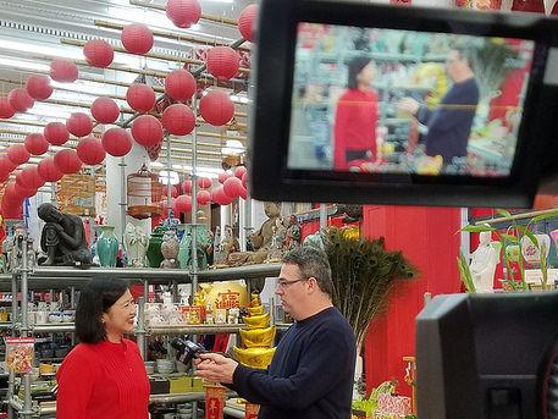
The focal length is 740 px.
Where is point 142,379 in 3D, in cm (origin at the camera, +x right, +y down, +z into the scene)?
(-53, 66, 286)

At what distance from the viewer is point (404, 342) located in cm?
355

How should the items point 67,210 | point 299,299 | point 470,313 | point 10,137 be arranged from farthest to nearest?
point 10,137 → point 67,210 → point 299,299 → point 470,313

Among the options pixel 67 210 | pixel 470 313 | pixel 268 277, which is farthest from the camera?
pixel 67 210

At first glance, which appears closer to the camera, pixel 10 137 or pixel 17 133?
pixel 17 133

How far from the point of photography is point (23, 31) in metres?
8.44

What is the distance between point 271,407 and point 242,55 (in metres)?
4.07

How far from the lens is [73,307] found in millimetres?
6672

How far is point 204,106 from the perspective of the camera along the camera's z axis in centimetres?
580

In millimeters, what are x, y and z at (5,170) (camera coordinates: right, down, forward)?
(-3101, -431, 8570)

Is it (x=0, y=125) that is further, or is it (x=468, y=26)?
(x=0, y=125)

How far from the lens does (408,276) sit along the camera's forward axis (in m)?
3.47

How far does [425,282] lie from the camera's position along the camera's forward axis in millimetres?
3509

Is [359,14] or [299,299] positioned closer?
[359,14]

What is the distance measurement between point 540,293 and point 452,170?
18 cm

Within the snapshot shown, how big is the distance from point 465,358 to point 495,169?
0.15 meters

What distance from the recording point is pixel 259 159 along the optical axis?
452 millimetres

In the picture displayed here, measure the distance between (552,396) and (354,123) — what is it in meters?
0.27

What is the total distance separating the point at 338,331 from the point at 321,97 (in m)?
1.94

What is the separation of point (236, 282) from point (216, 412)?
1106mm

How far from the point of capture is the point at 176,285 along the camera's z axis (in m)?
5.95

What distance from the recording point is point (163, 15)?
773 cm

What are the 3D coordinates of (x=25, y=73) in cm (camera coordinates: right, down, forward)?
(-333, -176, 1000)
